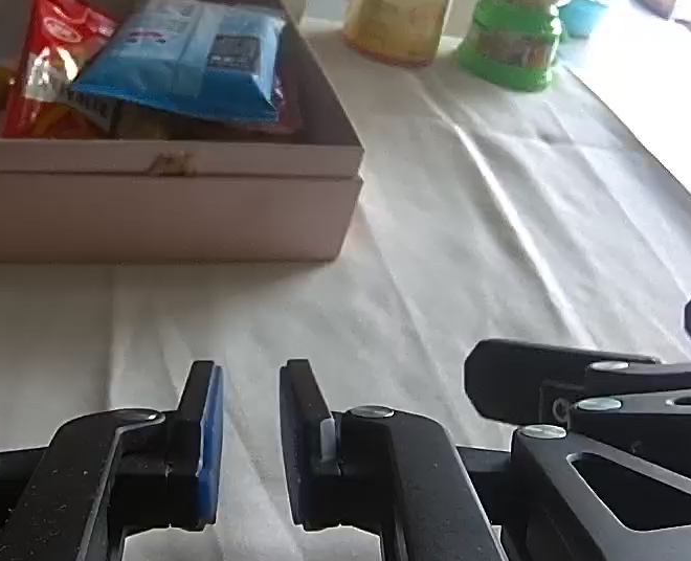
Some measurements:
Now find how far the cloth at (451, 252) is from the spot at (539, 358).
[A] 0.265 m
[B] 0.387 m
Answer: A
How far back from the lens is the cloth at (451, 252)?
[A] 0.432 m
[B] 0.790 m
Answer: A
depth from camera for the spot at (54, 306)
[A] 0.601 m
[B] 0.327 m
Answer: B
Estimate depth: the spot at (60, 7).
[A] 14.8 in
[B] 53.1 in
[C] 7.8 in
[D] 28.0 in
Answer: A
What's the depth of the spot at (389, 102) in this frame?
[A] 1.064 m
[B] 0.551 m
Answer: B
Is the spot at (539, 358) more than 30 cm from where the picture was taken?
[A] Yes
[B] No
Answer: B
